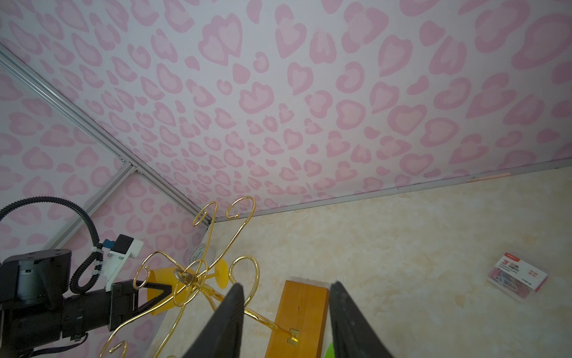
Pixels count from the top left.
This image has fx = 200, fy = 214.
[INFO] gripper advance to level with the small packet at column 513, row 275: 16 cm
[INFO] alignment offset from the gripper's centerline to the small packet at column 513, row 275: right 37 cm and down 19 cm
